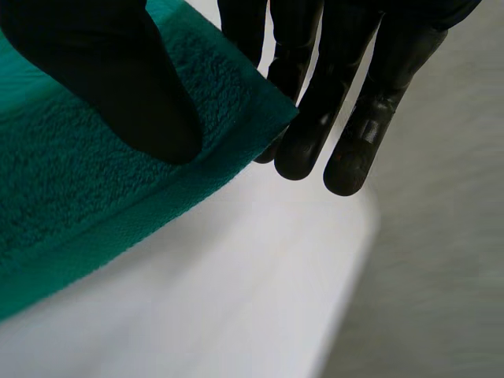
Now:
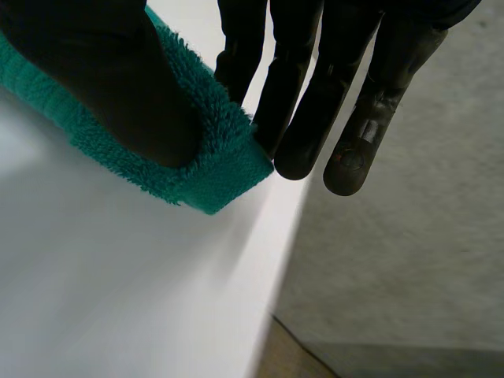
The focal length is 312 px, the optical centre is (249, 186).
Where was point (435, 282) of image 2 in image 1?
out of view
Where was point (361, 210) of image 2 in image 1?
[362, 339]
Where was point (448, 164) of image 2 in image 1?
[455, 327]
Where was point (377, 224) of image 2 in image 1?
[375, 358]
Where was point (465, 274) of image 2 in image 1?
out of view
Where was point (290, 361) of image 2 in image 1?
out of view
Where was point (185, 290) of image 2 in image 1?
out of view
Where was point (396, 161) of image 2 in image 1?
[404, 307]
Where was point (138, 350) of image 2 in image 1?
out of view
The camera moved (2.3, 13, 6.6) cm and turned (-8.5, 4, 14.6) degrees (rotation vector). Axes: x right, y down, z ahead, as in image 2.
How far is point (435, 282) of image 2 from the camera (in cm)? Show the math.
In image 1: out of view, so can't triangulate
Depth by eye: about 82.5 cm
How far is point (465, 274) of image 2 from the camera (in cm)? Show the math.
In image 1: out of view, so can't triangulate
Depth by eye: about 77.9 cm
